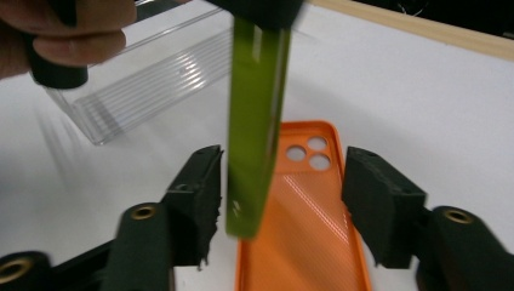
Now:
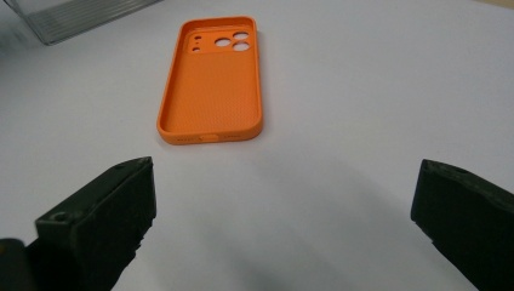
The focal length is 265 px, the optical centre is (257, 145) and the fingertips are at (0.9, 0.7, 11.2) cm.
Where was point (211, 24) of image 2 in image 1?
[281, 128]
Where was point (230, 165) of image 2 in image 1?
out of view
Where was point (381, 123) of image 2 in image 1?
out of view
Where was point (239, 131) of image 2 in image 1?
out of view
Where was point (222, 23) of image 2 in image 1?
[294, 127]
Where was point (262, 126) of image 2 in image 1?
out of view
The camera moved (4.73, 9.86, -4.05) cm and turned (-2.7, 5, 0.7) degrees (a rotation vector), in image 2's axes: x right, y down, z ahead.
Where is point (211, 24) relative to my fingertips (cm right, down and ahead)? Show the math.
Same point in image 1: (281, 128)
Lens distortion: small
Corrected for the turn = (281, 128) rotated by (2.7, -5, -0.7) degrees = (258, 115)
Parallax in y = 115 - 24 = 91 px
Pixels from centre = 115 - 145 = -30 px
Depth = (focal length * move down - pixels from centre * move ahead) / parallax = (265 * 9.86 - (-30) * (-4.05)) / 91 = (2612.9 - 121.5) / 91 = 2491.4 / 91 = 27.4 cm
Right of the camera = (x - centre x) * depth / focal length = (211 - 257) * 27.4 / 265 = -4.8 cm
Down from the camera = (y - centre y) * depth / focal length = (24 - 145) * 27.4 / 265 = -12.5 cm
From the fingertips = (right, down, depth) - fingertips = (-4.8, -12.5, 27.4) - (0.9, 0.7, 11.2) = (-5.7, -13.2, 16.2) cm
Would the fingertips close on that exact spot? no
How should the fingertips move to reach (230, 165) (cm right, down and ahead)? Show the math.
Same point in image 1: out of view, so can't triangulate
Depth ≈ 17.1 cm
Right of the camera = (x - centre x) * depth / focal length = (230 - 257) * 17.1 / 265 = -1.7 cm
Down from the camera = (y - centre y) * depth / focal length = (165 - 145) * 17.1 / 265 = 1.3 cm
From the fingertips = (right, down, depth) - fingertips = (-1.7, 1.3, 17.1) - (0.9, 0.7, 11.2) = (-2.6, 0.6, 5.9) cm
Would the fingertips close on that exact spot? no
